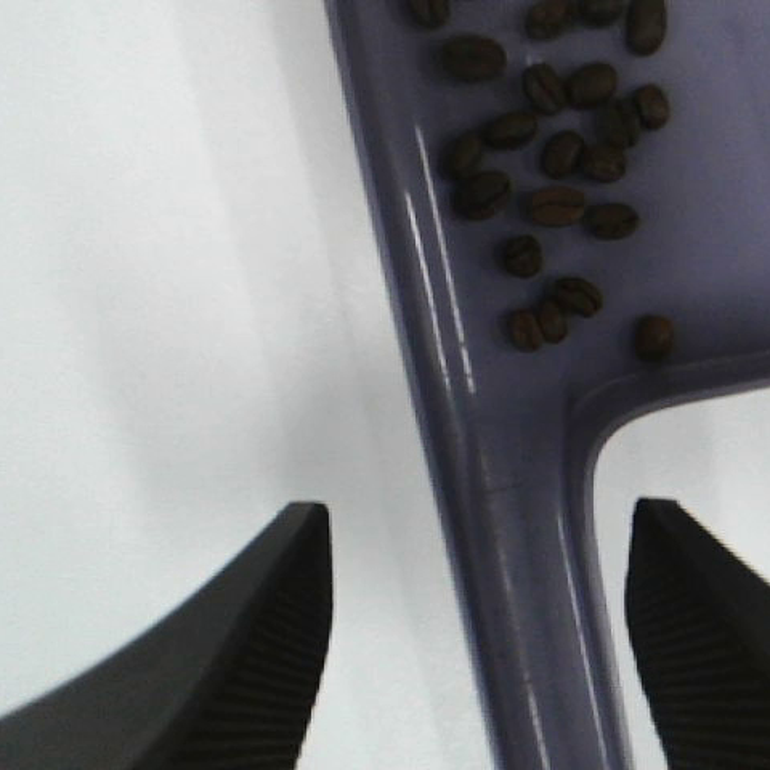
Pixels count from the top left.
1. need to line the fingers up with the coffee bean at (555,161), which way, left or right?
Looks like right.
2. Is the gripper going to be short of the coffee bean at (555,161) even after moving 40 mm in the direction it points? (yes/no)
yes
